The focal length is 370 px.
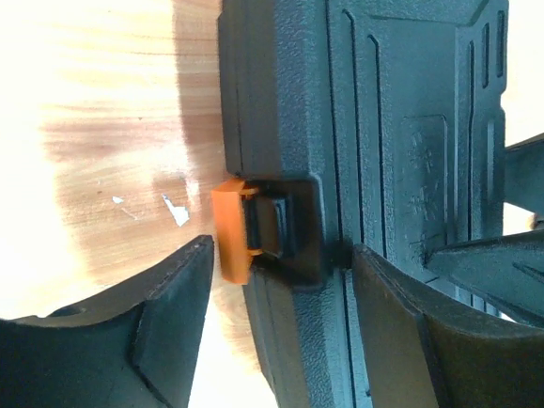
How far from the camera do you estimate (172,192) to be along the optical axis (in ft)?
0.576

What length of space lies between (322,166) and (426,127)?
2.25 inches

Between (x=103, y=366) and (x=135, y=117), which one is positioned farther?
(x=135, y=117)

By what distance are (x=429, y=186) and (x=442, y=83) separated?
47 millimetres

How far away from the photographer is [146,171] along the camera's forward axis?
0.554ft

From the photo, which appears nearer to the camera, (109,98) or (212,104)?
(109,98)

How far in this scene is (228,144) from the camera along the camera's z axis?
17.0 centimetres

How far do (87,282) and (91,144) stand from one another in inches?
2.37

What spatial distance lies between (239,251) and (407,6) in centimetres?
12.3

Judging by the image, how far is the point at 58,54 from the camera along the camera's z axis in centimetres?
14.7

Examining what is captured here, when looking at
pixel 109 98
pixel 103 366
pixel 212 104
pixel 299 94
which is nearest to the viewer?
pixel 103 366

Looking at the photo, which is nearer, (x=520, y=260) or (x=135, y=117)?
(x=520, y=260)

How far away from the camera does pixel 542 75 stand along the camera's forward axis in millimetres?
317

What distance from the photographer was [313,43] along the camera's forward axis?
130 mm

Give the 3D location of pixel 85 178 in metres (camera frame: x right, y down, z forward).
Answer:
(-0.079, -0.011, 0.157)

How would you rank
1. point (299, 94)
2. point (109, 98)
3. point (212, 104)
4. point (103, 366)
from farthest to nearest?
1. point (212, 104)
2. point (109, 98)
3. point (299, 94)
4. point (103, 366)

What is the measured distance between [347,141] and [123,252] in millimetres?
110

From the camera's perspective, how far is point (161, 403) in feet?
0.294

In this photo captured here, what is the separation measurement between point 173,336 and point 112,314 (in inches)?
1.15

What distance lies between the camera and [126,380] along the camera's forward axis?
0.231ft

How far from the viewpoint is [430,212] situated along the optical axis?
16.9cm

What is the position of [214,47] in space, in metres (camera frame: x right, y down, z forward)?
(-0.028, -0.075, 0.176)

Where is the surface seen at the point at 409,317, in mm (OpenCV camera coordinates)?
(29, 24, 77)
